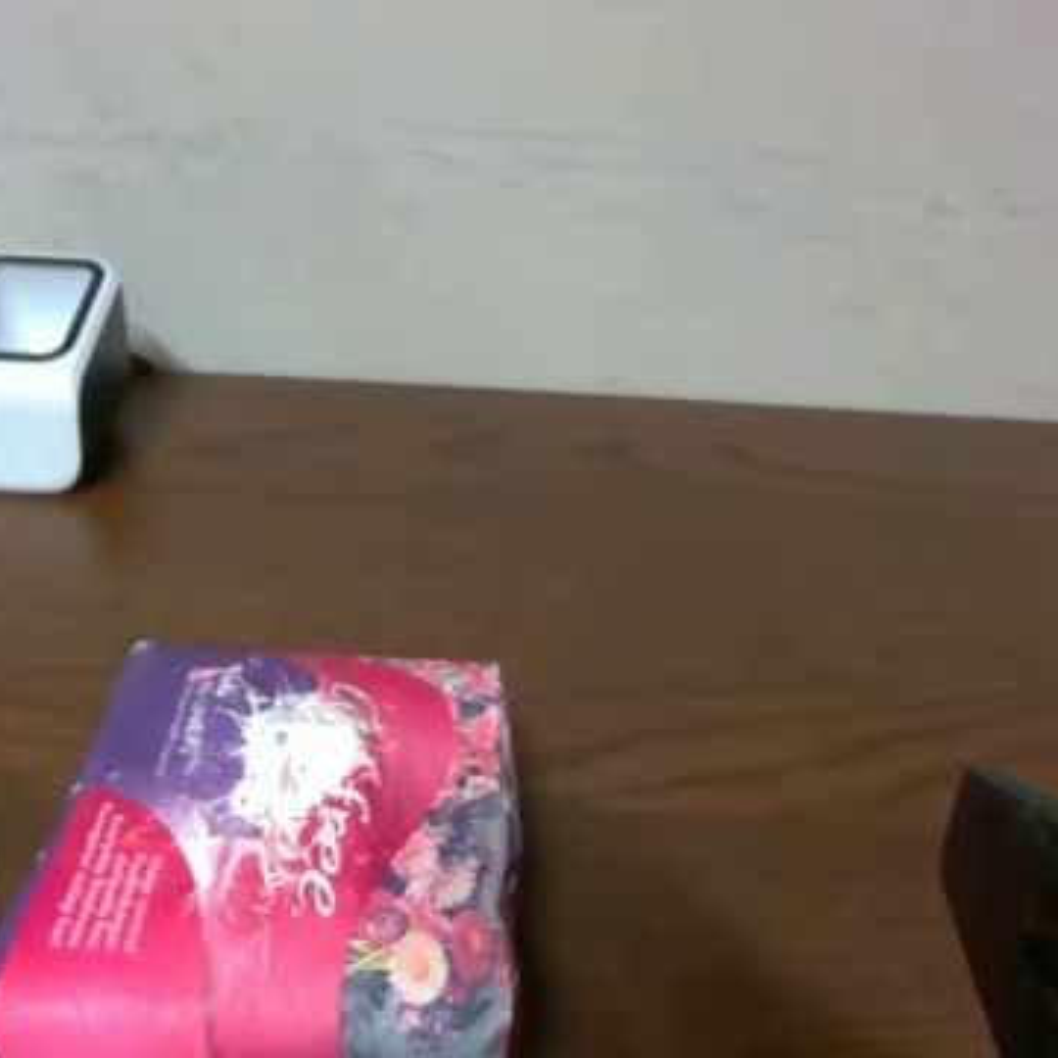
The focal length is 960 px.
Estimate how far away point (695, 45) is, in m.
0.493
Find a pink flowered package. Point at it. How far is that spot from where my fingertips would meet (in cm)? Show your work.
Where the fingertips would meet: pixel (442, 875), depth ~ 9.5 cm
Pink flowered package: pixel (274, 853), depth ~ 22.4 cm
Forward = object depth - fingertip depth = 22.4 - 9.5 = 12.9 cm
Right of the fingertips ~ -4.0 cm
Down from the fingertips ~ 4.3 cm
Distance = sqrt(forward**2 + right**2 + down**2) = sqrt(12.9**2 + (-4.0)**2 + 4.3**2) = 14.2 cm
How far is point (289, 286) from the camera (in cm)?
56.6
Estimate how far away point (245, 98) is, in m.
0.510
